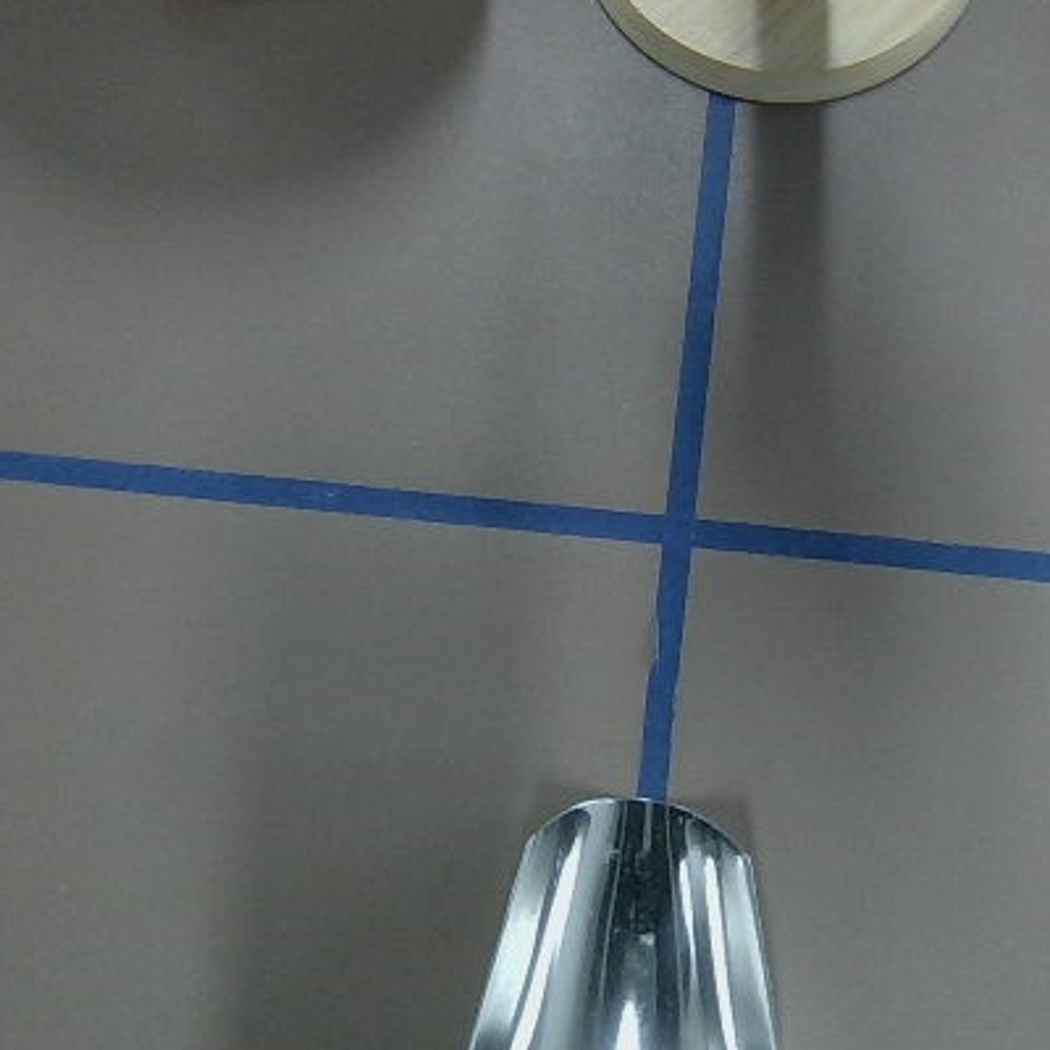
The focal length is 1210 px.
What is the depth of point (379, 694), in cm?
40.2
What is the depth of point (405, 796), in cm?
39.8
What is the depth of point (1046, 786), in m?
0.40
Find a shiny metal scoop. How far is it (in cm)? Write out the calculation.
Location: (623, 1046)
Edges: (489, 980), (767, 980)
Span in the image = 767 - 489 = 278 px
Physical span ~ 8.5 cm
Depth = focal length * physical span / span in the image = 1210 * 8.5 / 278 = 37.0 cm
